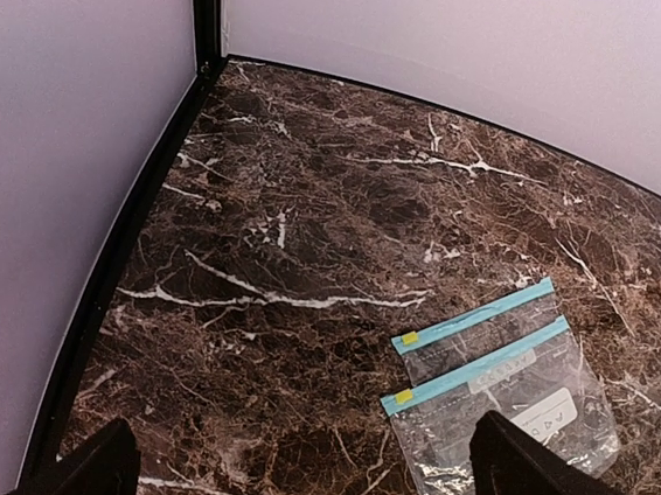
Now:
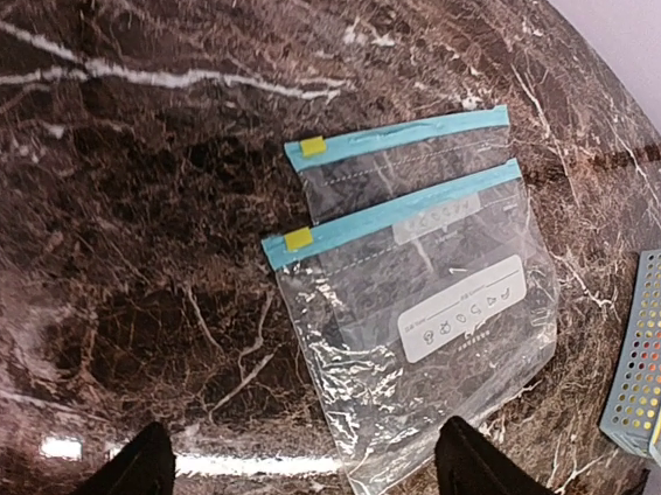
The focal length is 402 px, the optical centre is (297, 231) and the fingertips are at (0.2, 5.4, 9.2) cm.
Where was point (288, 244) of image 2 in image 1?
[397, 400]
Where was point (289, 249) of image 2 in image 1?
[398, 402]
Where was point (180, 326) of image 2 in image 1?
[330, 452]
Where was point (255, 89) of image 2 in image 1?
[370, 305]
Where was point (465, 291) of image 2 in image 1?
[525, 419]
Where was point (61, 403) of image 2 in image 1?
out of view
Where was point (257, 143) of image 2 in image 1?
[374, 339]
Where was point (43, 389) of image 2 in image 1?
[237, 488]
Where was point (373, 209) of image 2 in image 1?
[452, 373]
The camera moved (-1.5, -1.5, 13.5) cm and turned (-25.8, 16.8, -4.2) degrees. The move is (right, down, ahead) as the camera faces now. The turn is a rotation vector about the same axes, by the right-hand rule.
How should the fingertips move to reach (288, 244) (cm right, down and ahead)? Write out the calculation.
Same point in image 1: (397, 400)
Lens distortion: too large to triangulate
Depth ≈ 21.6 cm
Right of the camera = (x - centre x) × depth / focal length = (288 - 297) × 21.6 / 402 = -0.5 cm
Down from the camera = (y - centre y) × depth / focal length = (244 - 231) × 21.6 / 402 = 0.7 cm
Offset = (right, down, depth) - fingertips = (-0.5, 0.7, 21.6) - (0.2, 5.4, 9.2) = (-0.7, -4.7, 12.4) cm
Between the fingers? no
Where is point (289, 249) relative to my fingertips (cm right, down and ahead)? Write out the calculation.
Same point in image 1: (398, 402)
Lens distortion: too large to triangulate
Depth ≈ 21.6 cm
Right of the camera = (x - centre x) × depth / focal length = (289 - 297) × 21.6 / 402 = -0.4 cm
Down from the camera = (y - centre y) × depth / focal length = (249 - 231) × 21.6 / 402 = 1.0 cm
Offset = (right, down, depth) - fingertips = (-0.4, 1.0, 21.6) - (0.2, 5.4, 9.2) = (-0.6, -4.4, 12.4) cm
Between the fingers? no
